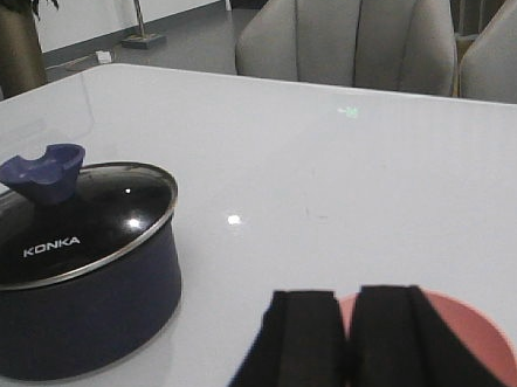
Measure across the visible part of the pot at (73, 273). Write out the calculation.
Real size ≈ 17.0 cm
Edges: (71, 144), (71, 375)
Size in the image = 375 − 144 = 231 px
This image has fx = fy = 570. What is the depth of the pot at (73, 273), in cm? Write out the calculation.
Depth = focal length × real size / size in the image = 570 × 17.0 / 231 = 41.9 cm
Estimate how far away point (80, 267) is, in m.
0.39
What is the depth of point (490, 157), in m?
0.71
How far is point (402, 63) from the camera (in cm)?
118.6
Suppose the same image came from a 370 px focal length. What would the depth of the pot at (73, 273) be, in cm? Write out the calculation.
Depth = focal length × real size / size in the image = 370 × 17.0 / 231 = 27.2 cm
